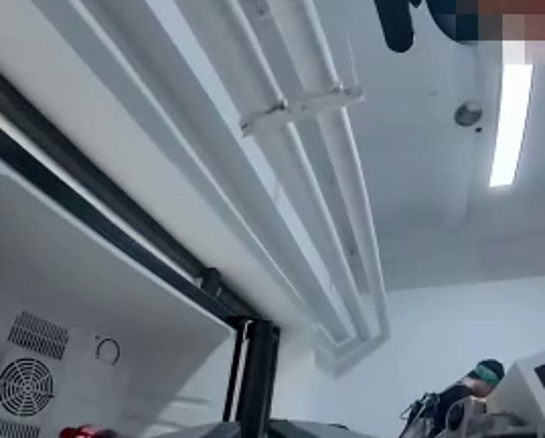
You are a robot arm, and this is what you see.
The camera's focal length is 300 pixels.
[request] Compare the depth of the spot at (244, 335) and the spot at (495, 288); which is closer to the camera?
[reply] That would be the spot at (244, 335).
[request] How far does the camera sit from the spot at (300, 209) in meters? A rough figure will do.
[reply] Around 1.45m.
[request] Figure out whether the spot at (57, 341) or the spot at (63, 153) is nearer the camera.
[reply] The spot at (57, 341) is the nearer one.
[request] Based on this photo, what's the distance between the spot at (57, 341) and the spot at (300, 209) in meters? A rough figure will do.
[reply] Approximately 1.20m.
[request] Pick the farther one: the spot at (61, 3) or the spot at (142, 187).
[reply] The spot at (142, 187) is further away.
